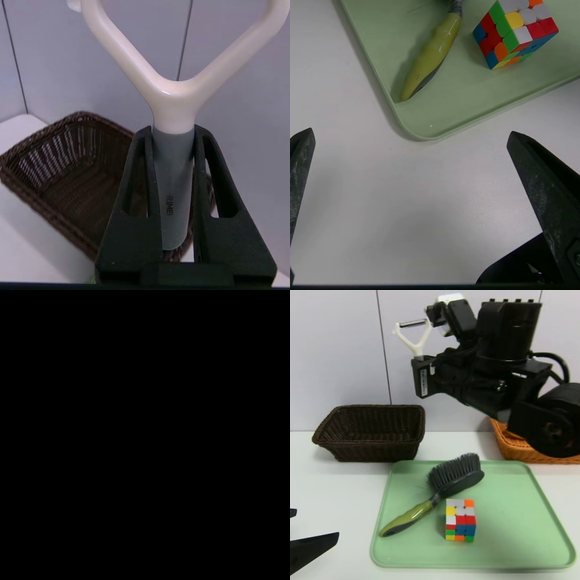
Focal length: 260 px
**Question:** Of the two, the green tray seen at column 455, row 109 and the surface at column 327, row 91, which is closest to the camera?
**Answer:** the surface at column 327, row 91

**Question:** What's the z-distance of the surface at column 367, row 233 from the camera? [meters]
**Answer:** 0.246 m

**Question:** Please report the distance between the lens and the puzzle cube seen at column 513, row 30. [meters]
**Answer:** 0.283 m

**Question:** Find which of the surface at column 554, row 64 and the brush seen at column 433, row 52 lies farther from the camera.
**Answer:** the surface at column 554, row 64

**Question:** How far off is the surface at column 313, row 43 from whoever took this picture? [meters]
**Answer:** 0.266 m

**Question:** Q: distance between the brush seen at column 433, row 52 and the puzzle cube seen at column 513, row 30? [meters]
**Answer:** 0.085 m

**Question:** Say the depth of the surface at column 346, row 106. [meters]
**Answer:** 0.265 m

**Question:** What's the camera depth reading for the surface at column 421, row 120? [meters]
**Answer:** 0.288 m

